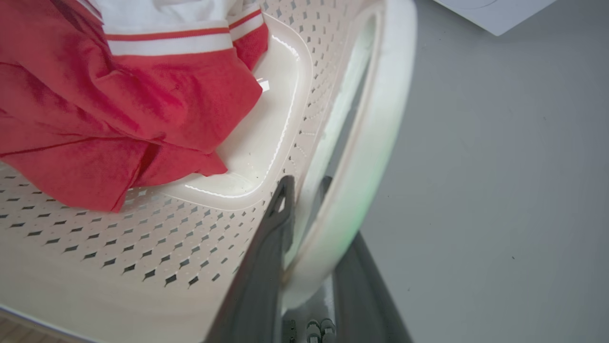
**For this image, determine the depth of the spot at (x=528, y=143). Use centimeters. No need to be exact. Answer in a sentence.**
Looking through the camera, the spot at (x=528, y=143) is about 42 centimeters away.

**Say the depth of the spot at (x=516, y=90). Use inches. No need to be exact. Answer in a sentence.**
The camera sees the spot at (x=516, y=90) at a depth of 17 inches.

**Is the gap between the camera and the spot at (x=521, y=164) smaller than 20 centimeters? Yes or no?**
no

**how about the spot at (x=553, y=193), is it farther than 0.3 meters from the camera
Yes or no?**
yes

